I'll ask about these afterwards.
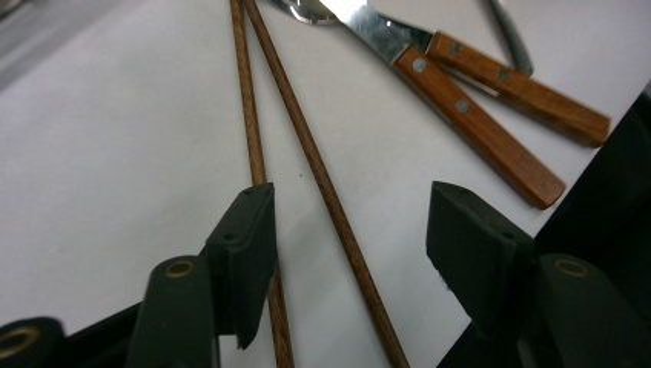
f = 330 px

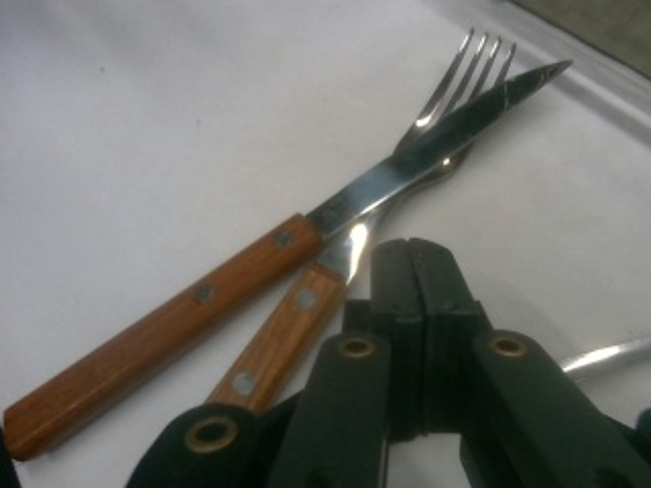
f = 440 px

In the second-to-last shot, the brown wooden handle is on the right.
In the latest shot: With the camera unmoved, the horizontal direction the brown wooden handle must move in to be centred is right.
